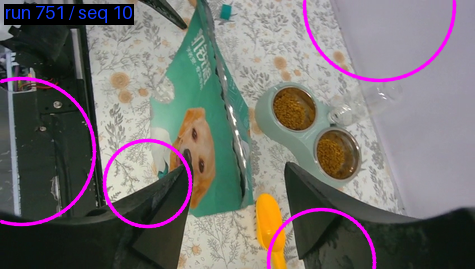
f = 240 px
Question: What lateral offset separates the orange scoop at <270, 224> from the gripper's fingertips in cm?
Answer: 6.4 centimetres to the right

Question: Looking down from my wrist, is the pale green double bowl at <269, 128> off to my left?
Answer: Nope

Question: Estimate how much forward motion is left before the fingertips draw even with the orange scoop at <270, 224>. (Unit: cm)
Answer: Approximately 10.3 centimetres

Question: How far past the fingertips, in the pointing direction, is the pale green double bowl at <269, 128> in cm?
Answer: Approximately 30.6 centimetres

